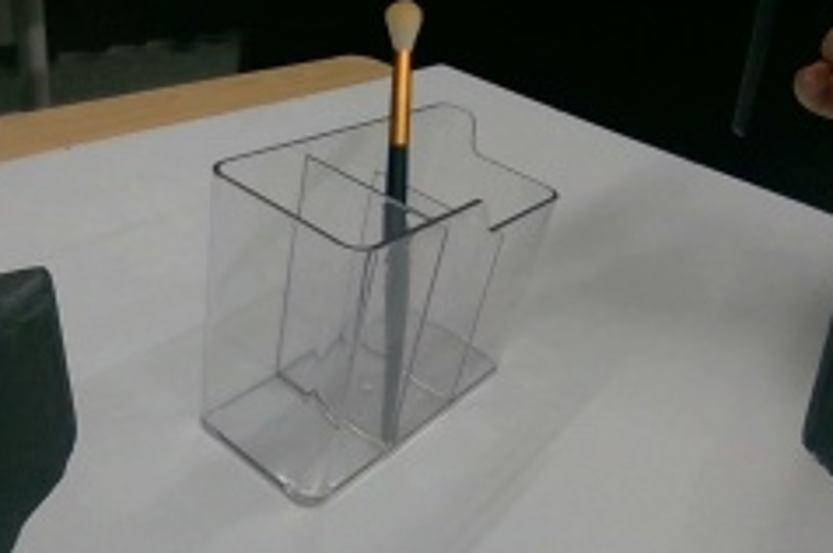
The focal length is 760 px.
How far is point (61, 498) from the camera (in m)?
0.24
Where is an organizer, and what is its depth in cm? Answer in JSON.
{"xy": [365, 285], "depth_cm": 20.7}
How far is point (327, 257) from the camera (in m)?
0.21
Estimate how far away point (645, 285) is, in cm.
43.7
